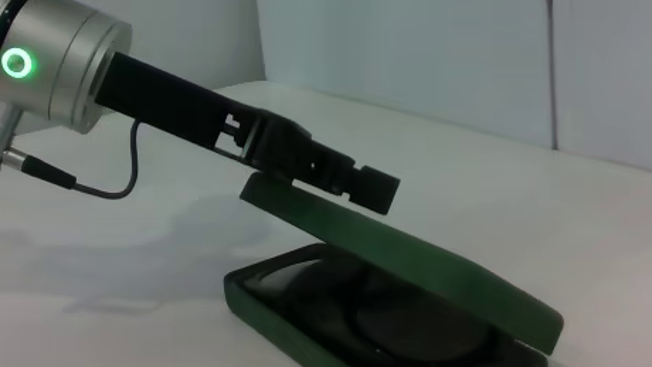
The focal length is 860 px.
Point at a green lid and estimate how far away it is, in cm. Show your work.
Location: (418, 262)
Edge pixels: (395, 274), (415, 236)
Size in pixels = √((415 - 395)² + (274 - 236)²) = 43 px
Real size ≈ 1.8 cm
Depth = focal length × real size / size in pixels = 860 × 1.8 / 43 = 36.0 cm
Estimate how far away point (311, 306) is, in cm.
40.8
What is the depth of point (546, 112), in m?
0.65
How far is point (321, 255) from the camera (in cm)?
45.9
